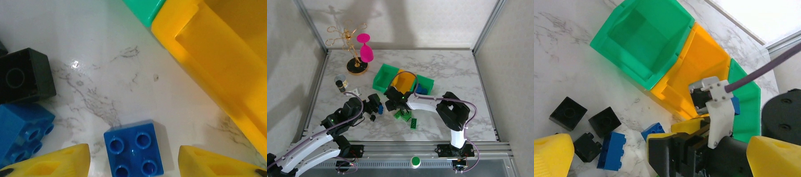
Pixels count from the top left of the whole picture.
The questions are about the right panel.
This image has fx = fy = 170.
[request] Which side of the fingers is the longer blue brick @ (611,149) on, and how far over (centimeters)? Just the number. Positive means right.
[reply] -6.4
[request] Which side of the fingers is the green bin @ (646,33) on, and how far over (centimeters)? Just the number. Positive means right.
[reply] -3.3
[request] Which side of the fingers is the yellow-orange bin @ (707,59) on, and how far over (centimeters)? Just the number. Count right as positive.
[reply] +11.2
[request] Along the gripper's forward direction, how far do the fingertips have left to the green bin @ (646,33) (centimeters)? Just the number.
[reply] 31.8
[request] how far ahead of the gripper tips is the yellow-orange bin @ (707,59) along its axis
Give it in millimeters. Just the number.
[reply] 330
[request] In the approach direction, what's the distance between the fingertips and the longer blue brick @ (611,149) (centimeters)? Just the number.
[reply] 9.0
